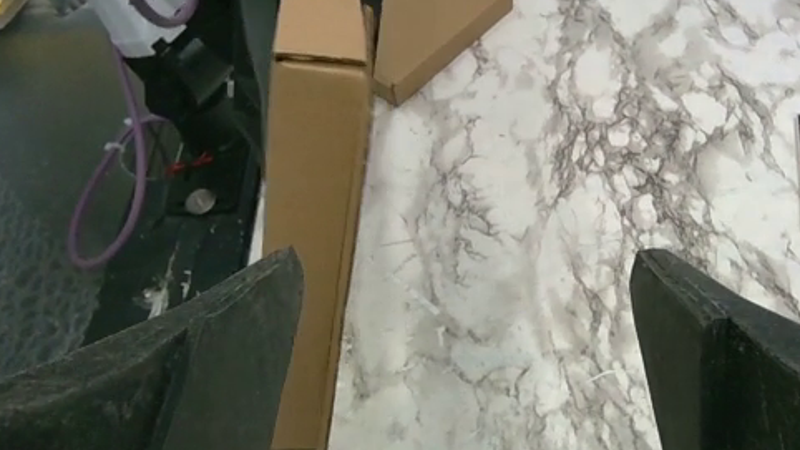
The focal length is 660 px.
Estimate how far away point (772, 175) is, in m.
0.62
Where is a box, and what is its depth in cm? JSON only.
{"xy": [321, 68], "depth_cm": 21.2}
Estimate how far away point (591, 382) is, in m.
0.51
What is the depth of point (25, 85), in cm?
75.8
